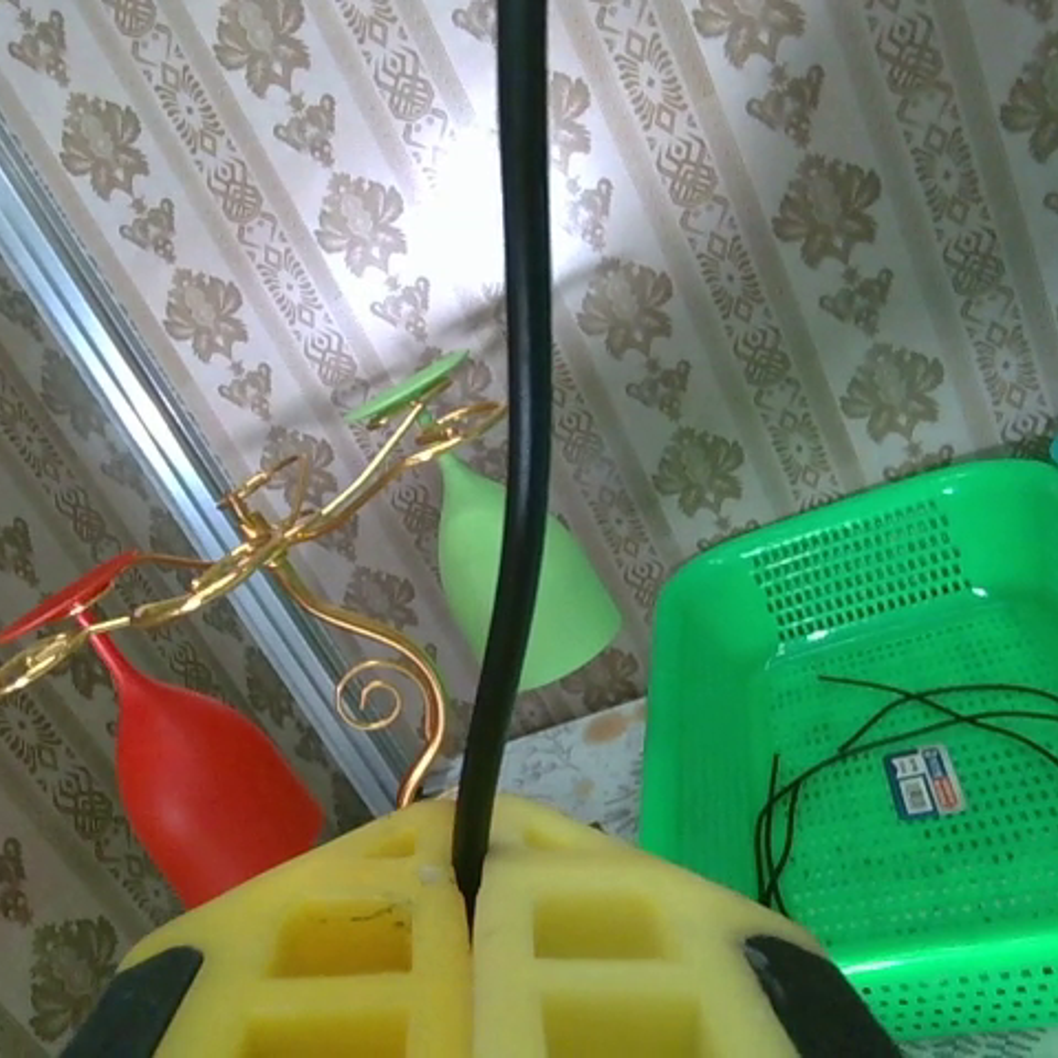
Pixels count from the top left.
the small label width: 3.4 cm
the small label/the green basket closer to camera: the small label
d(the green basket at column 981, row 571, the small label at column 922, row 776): 17.6 cm
